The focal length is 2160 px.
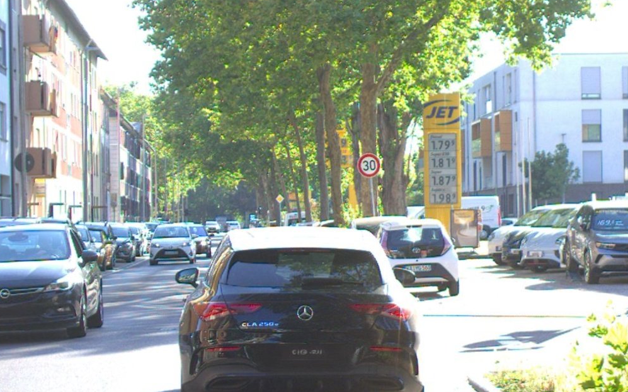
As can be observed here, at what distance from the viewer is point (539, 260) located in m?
51.4

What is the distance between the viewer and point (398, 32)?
164 feet

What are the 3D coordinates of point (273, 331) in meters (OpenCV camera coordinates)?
(-0.28, 0.91, 14.56)

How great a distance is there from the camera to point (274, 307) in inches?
577

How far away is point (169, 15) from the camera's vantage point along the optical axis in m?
63.6

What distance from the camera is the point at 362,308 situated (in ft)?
48.2

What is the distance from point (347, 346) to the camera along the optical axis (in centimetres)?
1462

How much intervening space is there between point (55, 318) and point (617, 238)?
19.2 meters

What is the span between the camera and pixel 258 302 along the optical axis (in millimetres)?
14770

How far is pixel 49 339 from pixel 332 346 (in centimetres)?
1239

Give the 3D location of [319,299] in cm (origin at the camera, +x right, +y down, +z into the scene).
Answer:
(3, 70, 1474)

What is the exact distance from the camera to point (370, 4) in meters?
47.1

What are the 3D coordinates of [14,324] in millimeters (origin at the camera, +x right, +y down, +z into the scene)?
(-3711, 1589, 26683)

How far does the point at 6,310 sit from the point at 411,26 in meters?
24.3

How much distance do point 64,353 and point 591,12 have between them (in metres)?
28.1

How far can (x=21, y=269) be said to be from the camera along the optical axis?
2723 cm
